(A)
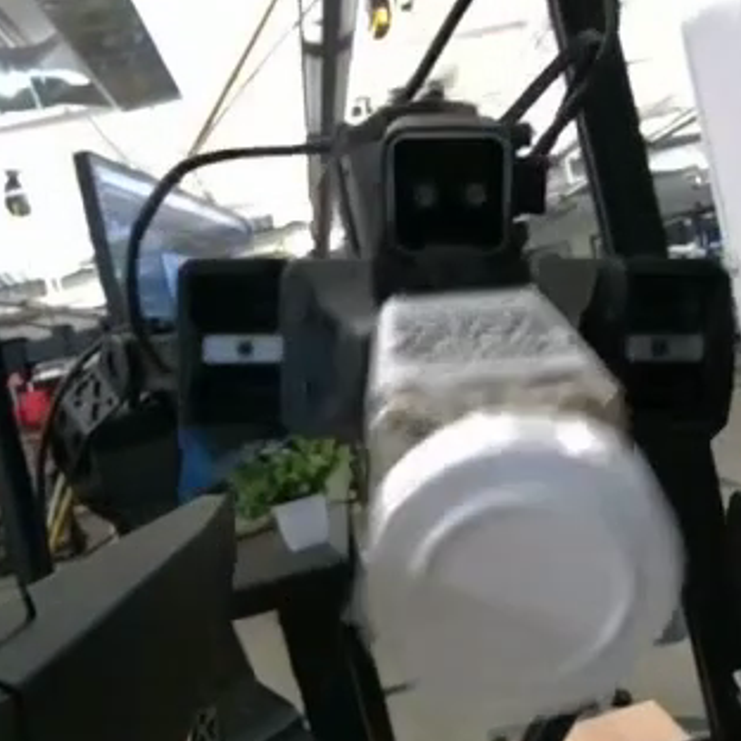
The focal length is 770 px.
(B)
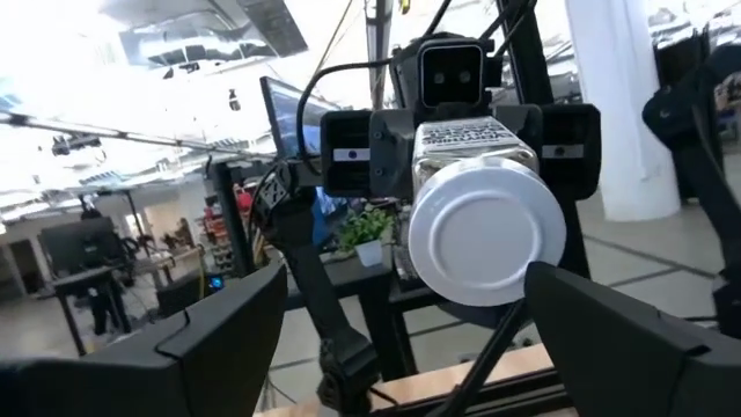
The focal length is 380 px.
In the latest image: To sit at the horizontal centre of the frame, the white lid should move left.
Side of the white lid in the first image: right.
